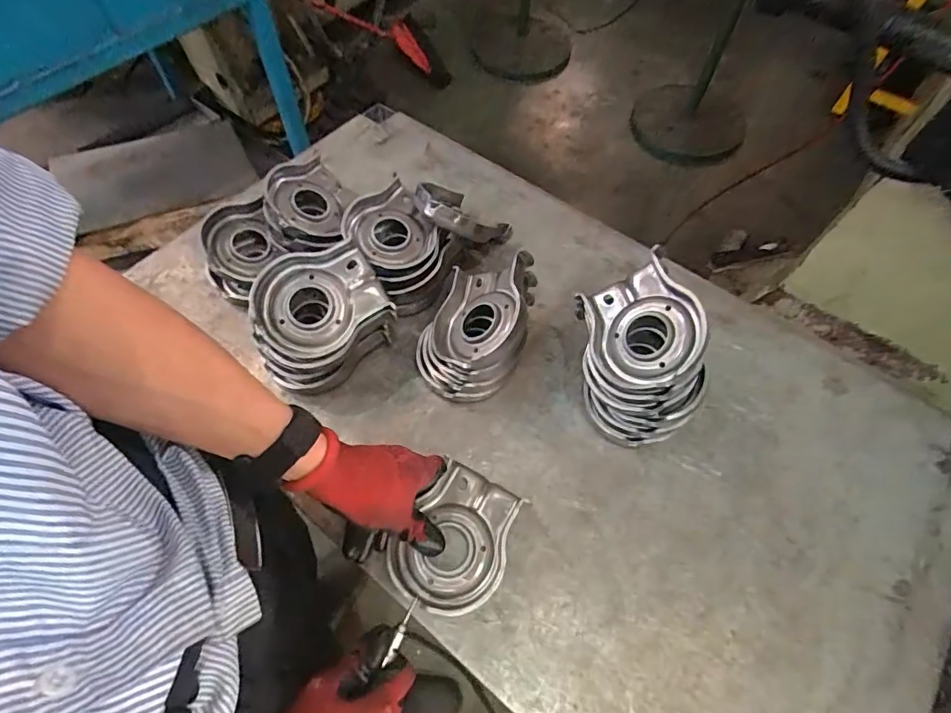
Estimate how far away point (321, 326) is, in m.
0.469
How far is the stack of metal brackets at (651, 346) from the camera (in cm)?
49.1
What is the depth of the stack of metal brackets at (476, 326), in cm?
52.3
